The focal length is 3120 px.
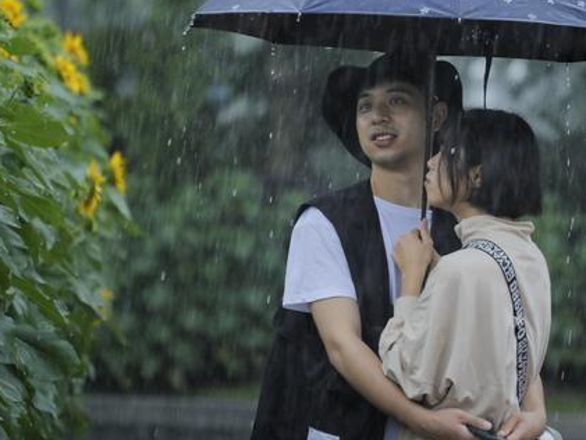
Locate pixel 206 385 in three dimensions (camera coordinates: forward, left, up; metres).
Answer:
(20.28, 0.56, -1.07)

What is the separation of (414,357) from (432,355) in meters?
0.07

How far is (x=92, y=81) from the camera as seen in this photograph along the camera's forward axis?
67.9 ft

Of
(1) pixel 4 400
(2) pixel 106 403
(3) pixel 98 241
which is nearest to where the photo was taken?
(1) pixel 4 400

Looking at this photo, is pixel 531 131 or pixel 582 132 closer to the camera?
pixel 531 131

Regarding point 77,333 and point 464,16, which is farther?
point 77,333

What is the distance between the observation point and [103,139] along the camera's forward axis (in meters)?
11.3

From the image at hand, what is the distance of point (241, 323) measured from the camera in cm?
1978

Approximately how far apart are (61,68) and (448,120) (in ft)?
11.4

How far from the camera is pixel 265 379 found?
7083 mm

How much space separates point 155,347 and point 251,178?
125 cm

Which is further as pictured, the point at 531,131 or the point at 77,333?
the point at 77,333

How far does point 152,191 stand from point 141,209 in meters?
0.14

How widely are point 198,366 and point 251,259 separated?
1.00 m

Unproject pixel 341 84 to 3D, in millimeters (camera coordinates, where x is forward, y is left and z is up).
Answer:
(7550, -118, 329)

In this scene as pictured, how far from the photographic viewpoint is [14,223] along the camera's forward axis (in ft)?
21.0

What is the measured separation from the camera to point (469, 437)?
649cm

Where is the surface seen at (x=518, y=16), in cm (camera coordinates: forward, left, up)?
(683, -49, 45)

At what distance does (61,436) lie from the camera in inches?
422

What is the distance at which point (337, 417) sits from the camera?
6860 millimetres

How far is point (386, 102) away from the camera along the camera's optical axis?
7308 mm

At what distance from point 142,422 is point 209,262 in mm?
1083

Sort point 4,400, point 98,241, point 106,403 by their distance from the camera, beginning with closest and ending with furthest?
point 4,400 < point 98,241 < point 106,403
